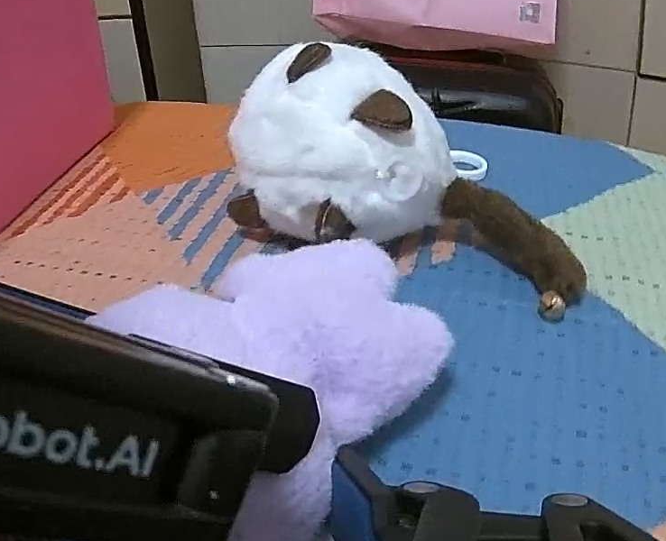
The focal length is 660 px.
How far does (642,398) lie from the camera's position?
18.7 centimetres

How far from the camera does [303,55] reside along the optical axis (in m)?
0.234

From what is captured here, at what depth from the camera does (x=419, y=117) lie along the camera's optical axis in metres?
0.230

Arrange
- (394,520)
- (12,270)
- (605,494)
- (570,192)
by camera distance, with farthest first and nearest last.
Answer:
1. (570,192)
2. (12,270)
3. (605,494)
4. (394,520)

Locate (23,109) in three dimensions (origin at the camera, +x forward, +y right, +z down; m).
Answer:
(0.276, -0.138, -0.075)

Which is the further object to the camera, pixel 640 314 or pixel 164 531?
pixel 640 314

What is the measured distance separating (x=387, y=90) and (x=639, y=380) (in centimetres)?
12.5

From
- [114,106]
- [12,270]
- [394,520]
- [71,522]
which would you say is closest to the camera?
[71,522]

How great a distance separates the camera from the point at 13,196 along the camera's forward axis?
276 mm

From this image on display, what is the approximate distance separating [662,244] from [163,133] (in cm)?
25.7

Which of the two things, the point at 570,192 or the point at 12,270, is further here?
the point at 570,192

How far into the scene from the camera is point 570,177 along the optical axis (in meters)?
0.309

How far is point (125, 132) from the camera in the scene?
0.358 meters

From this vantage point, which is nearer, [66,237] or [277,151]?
[277,151]

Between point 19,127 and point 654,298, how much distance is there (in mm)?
273

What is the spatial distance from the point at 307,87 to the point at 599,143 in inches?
7.74

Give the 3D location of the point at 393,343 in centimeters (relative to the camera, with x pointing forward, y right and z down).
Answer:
(15.5, 1.4, 1.7)

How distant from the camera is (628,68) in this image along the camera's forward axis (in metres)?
0.920

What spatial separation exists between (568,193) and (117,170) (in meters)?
0.215

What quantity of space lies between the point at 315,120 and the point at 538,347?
10.4 cm

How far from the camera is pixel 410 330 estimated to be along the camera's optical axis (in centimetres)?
15.9

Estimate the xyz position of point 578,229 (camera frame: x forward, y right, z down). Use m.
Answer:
(0.268, 0.103, -0.018)

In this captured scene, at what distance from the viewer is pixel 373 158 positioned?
0.223 metres
